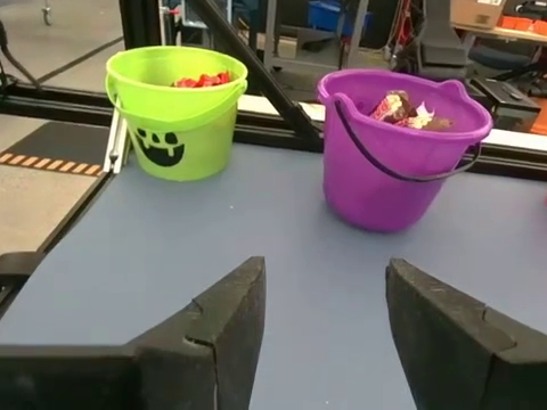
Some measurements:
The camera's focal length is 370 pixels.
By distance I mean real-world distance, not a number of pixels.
Query: Can you measure point (382, 293) to point (7, 290)?
Result: 30.4 cm
Query: Can you measure point (310, 78) to point (1, 139)?
Result: 211.1 cm
Query: Can you measure point (59, 89) to point (140, 120)?
Result: 25.7 cm
Query: What depth would a depth sensor at the camera report for point (1, 139)?
Result: 201.9 cm
